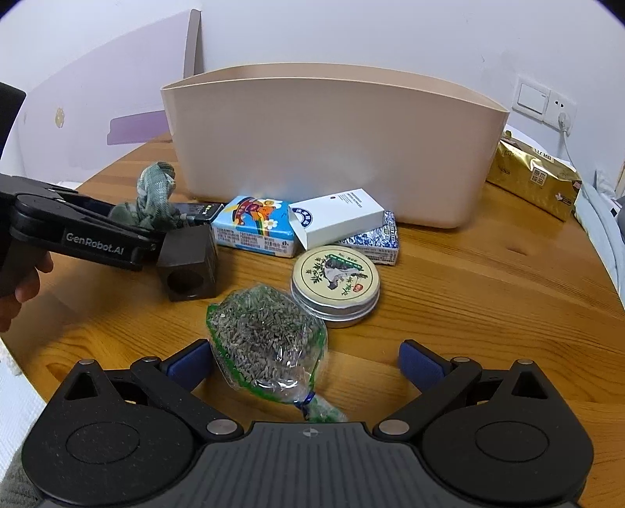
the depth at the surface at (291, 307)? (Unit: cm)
Roughly 13.2 cm.
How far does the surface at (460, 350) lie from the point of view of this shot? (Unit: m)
Roughly 0.155 m.
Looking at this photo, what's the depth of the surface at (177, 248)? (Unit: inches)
Roughly 6.7 in.
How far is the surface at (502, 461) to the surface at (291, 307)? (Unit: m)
Roughly 0.106 m.
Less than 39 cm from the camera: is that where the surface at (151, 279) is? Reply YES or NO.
YES.
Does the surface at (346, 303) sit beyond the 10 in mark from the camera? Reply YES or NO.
NO.
